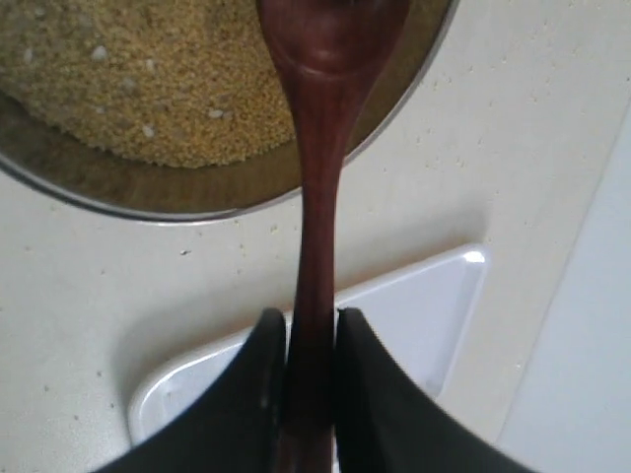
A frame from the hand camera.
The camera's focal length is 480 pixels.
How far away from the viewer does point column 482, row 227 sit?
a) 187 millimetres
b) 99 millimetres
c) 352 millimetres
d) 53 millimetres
c) 352 millimetres
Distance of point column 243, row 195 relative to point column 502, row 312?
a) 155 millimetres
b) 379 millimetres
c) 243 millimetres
b) 379 millimetres
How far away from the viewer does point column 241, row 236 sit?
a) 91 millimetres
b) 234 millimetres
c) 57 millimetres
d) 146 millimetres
b) 234 millimetres
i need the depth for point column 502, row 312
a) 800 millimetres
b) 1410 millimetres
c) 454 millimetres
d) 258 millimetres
c) 454 millimetres
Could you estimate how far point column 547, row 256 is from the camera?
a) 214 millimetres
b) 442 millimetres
b) 442 millimetres
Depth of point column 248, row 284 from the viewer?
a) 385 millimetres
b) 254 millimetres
b) 254 millimetres
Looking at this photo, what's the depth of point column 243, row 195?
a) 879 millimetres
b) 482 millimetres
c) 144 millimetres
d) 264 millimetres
c) 144 millimetres
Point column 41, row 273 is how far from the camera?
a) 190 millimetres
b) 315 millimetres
a) 190 millimetres
